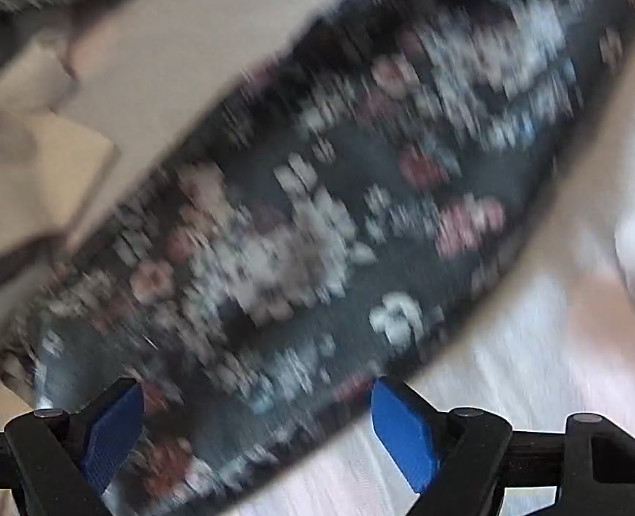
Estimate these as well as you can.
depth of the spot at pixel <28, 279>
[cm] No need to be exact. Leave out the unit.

23

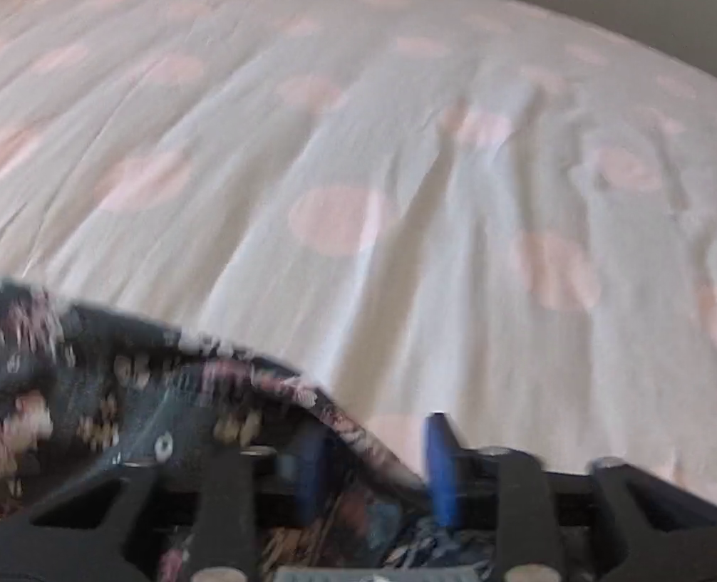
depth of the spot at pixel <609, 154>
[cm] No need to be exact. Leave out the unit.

45

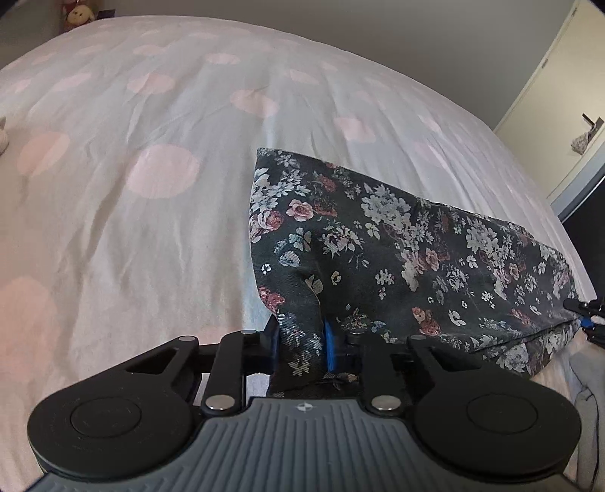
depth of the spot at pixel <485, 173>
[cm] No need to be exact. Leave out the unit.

44

